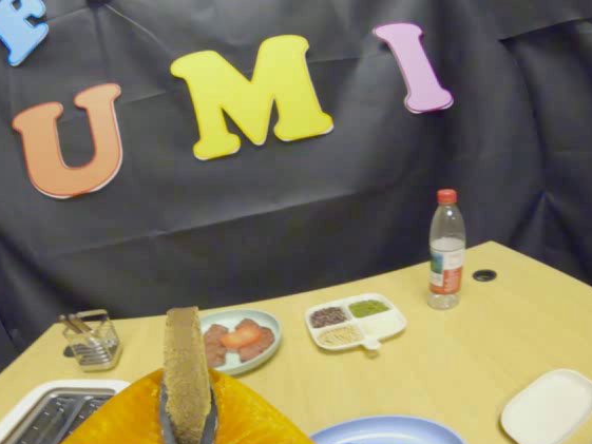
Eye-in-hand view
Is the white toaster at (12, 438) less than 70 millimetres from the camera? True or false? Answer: False.
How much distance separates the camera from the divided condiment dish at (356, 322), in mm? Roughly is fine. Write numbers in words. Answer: Five hundred seventy-two millimetres.
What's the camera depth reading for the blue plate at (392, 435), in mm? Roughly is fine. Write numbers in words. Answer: Two hundred ninety-two millimetres.
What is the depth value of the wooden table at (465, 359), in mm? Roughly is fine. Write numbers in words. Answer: Four hundred twelve millimetres.
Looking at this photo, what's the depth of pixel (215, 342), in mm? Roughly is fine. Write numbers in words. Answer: Five hundred fifty-seven millimetres.
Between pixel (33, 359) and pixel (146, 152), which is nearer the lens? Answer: Pixel (33, 359).
